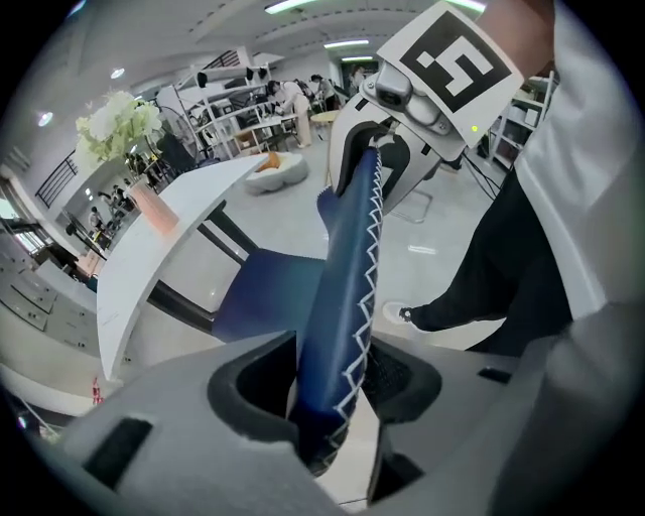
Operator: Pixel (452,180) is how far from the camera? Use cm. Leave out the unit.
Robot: 143.6
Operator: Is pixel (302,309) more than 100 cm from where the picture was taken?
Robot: Nope.
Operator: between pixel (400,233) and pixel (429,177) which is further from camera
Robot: pixel (400,233)
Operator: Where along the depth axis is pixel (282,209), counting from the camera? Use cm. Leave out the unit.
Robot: 148.1
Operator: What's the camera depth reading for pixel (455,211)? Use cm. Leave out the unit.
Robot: 115.5
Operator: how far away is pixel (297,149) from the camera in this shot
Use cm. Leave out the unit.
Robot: 251.5
